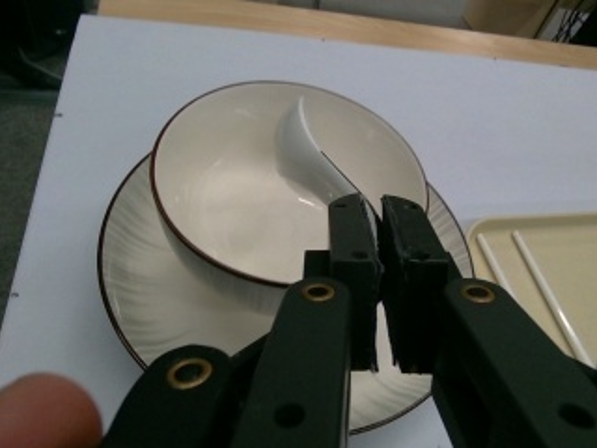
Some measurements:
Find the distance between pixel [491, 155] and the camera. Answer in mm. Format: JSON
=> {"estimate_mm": 321}
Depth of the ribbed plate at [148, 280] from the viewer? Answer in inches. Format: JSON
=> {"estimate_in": 7.6}
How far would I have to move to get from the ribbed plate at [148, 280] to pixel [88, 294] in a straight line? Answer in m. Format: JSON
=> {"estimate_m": 0.032}
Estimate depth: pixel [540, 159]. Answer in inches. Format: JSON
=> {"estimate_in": 13.0}
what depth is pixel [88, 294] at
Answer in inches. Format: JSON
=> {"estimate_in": 7.9}
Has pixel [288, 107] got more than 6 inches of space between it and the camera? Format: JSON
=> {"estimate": true}
